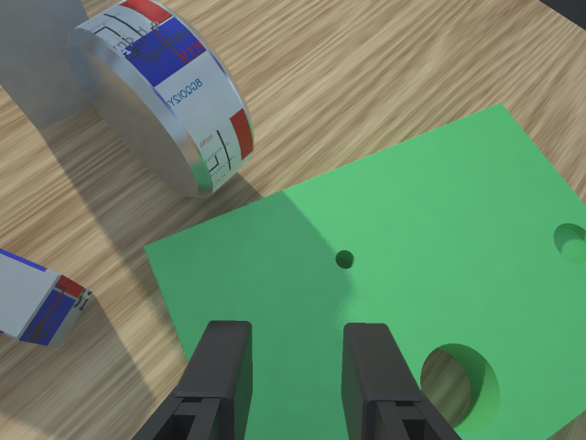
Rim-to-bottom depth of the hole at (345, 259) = 12mm
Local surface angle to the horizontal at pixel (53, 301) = 90 deg
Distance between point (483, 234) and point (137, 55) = 171mm
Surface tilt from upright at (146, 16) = 85 deg
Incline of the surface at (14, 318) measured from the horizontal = 0 deg
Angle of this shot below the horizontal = 66 deg
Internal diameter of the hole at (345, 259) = 9mm
